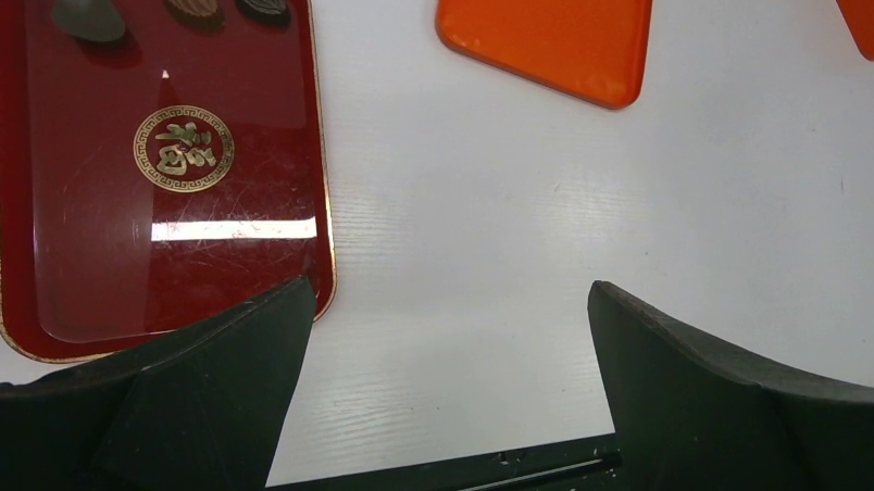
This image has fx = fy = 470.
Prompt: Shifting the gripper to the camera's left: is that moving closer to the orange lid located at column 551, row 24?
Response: no

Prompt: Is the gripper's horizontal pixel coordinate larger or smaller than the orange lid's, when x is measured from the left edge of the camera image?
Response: smaller

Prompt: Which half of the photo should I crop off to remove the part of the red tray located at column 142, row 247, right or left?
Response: left

